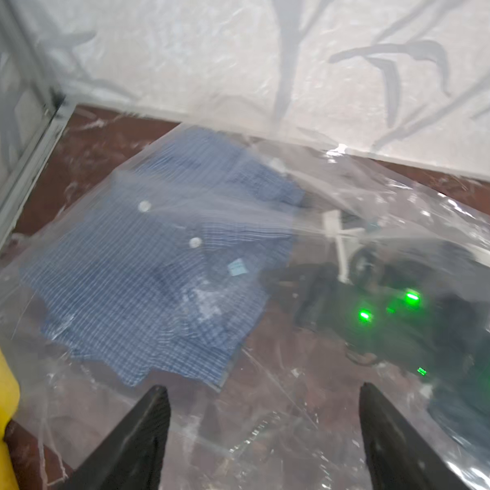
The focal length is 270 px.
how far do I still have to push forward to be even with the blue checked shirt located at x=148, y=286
Roughly 216 millimeters

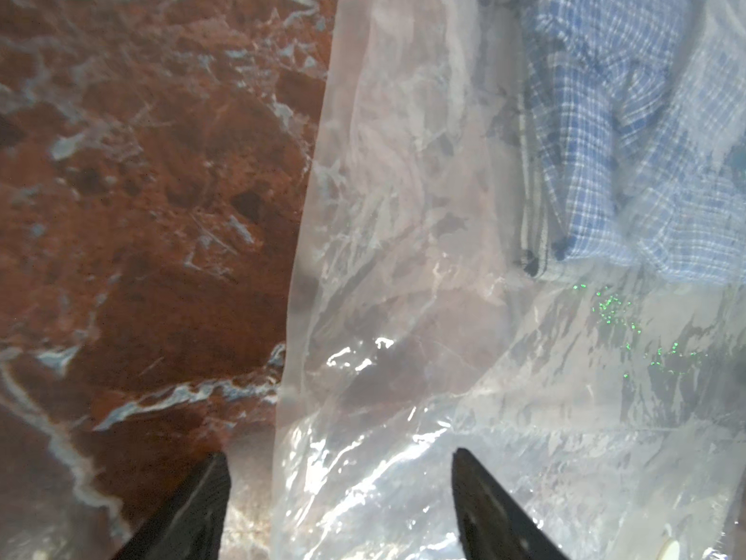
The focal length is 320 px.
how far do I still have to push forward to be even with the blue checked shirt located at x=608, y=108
Roughly 87 millimeters

